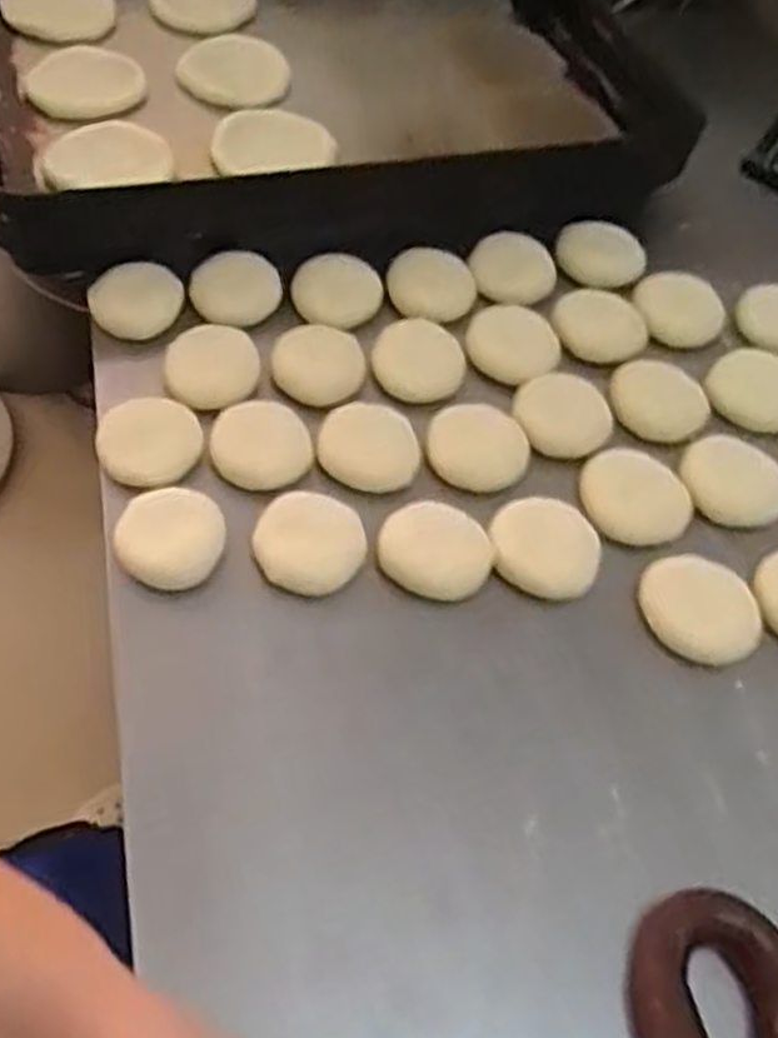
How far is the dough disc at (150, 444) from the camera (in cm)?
65.7
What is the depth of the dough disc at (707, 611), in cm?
60.6
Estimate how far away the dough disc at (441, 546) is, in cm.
61.5
